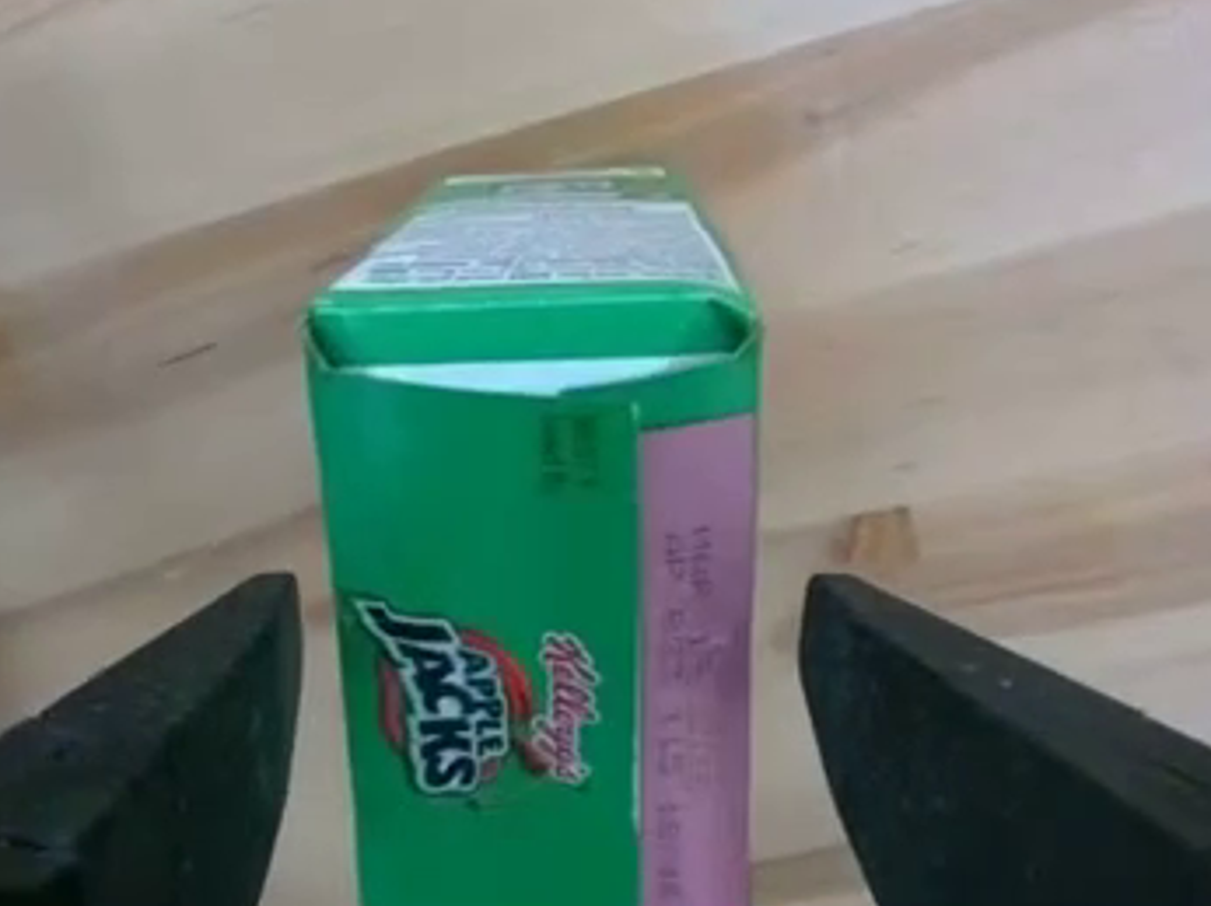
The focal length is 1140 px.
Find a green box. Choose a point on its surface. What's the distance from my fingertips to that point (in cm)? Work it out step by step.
Where the fingertips would meet: at (556, 621), depth ≈ 11.0 cm
Green box: at (526, 571), depth ≈ 10.1 cm
Forward = object depth − fingertip depth = 10.1 − 11.0 = -0.9 cm
Right of the fingertips ≈ -0.3 cm
Down from the fingertips ≈ -0.6 cm
Total distance = √(forward² + right² + down²) = √((-0.9)² + (-0.3)² + (-0.6)²) = 1.1 cm
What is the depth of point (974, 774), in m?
0.077
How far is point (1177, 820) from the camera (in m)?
0.061
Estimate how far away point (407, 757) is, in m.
0.110
